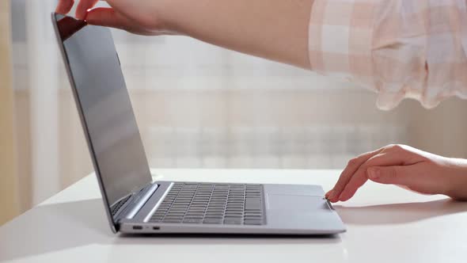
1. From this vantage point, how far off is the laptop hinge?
About 93.3 centimeters
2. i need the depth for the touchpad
About 95.4 centimeters
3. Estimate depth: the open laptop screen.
About 95.1 centimeters
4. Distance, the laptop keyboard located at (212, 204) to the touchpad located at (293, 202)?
About 8.7 centimeters
